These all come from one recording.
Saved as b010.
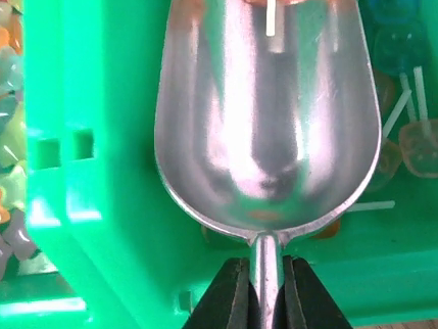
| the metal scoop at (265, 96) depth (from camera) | 4 inches |
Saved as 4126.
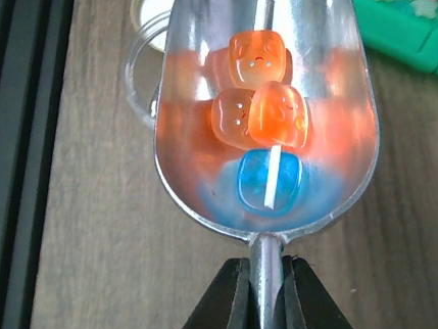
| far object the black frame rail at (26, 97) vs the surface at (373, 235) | the black frame rail at (26, 97) |
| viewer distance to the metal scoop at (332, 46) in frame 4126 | 5 inches |
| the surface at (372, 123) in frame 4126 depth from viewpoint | 4 inches |
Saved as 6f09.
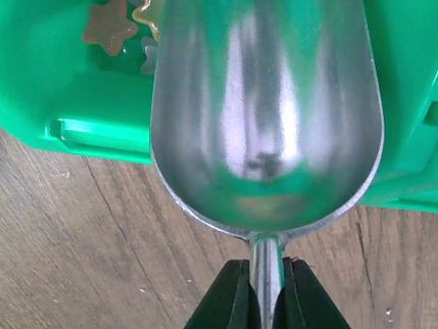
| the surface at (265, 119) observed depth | 4 inches |
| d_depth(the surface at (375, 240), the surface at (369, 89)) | 5 inches |
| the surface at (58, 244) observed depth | 9 inches |
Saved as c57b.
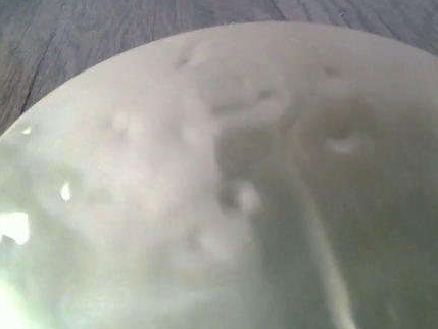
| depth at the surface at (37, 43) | 9 inches |
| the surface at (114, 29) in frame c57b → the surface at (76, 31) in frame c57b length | 1 inch |
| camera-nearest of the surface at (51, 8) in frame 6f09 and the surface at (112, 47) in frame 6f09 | the surface at (51, 8) in frame 6f09 |
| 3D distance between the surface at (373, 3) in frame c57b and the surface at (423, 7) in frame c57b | 1 inch |
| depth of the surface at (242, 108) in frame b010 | 4 inches |
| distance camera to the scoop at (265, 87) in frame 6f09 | 4 inches |
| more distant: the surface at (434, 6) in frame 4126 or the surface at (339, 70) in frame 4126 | the surface at (434, 6) in frame 4126 |
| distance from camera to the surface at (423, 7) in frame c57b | 9 inches |
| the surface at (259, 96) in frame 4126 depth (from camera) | 5 inches |
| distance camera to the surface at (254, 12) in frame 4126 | 5 inches |
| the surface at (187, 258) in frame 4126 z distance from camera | 10 inches |
